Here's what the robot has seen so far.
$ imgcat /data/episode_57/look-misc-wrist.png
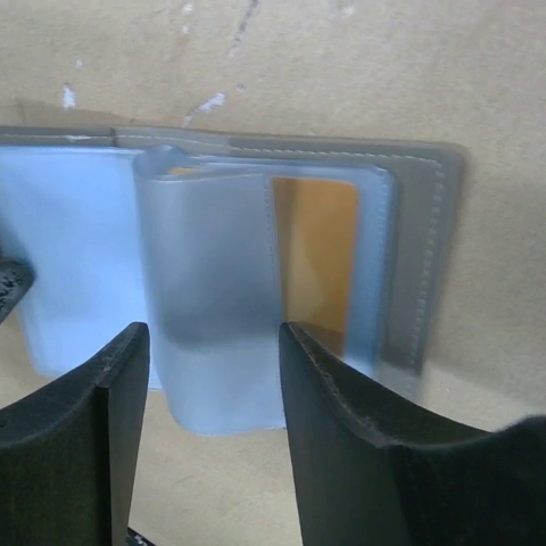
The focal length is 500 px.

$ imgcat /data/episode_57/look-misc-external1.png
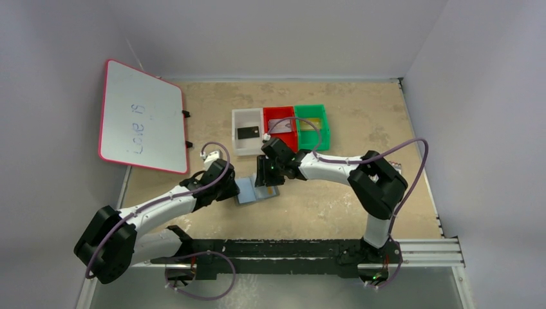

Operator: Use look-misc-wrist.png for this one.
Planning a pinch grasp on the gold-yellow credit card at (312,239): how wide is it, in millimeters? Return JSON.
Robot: {"answer_mm": 21}
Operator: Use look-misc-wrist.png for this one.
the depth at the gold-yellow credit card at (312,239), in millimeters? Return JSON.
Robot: {"answer_mm": 140}
